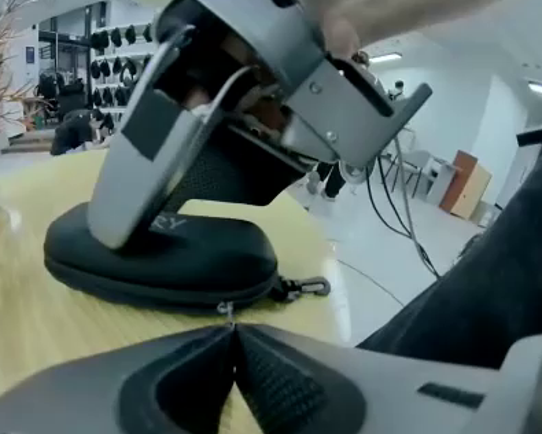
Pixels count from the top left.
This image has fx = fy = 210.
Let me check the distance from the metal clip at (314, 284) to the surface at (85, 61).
5.528 m.
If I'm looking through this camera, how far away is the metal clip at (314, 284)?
0.170 m.
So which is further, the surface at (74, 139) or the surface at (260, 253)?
The surface at (74, 139).
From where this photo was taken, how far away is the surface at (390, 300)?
1.372 m.
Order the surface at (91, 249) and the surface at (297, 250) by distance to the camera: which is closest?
The surface at (91, 249).
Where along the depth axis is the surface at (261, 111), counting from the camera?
0.128 m.
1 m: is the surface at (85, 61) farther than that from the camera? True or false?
True.
